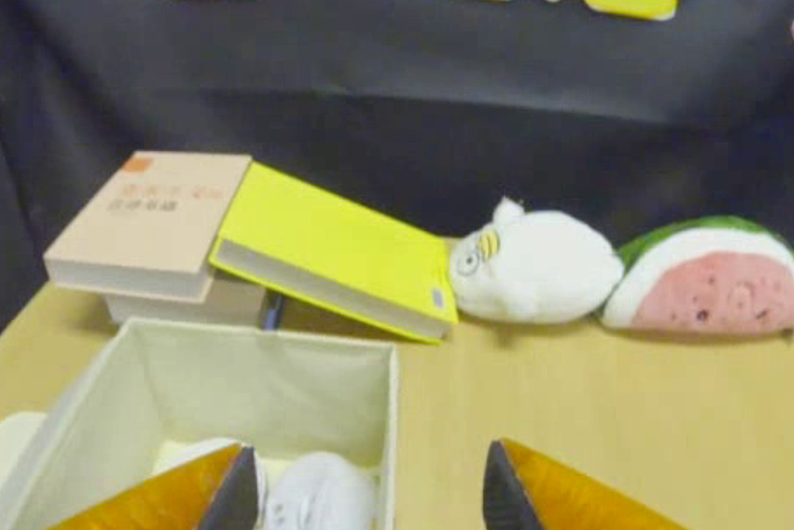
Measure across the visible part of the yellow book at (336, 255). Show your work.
Physical size ~ 25.8 cm
Edge pixels: (229, 211), (453, 304)
Apparent size = sqrt((453 - 229)**2 + (304 - 211)**2) = 243 px
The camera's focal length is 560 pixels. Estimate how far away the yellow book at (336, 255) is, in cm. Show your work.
Distance from the camera = focal length * physical size / apparent size = 560 * 25.8 / 243 = 59.5 cm
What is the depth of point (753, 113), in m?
0.707
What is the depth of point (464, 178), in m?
0.774
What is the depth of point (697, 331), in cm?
56.6
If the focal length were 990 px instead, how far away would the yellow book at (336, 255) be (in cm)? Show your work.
Distance from the camera = focal length * physical size / apparent size = 990 * 25.8 / 243 = 105.1 cm
